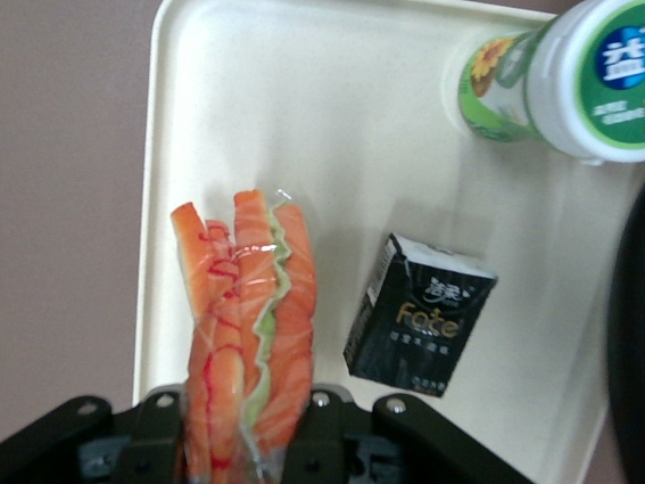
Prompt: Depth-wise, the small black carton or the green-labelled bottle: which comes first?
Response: The green-labelled bottle

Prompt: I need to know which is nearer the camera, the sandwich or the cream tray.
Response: The sandwich

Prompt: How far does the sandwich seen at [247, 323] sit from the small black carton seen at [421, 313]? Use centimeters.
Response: 11.2 cm

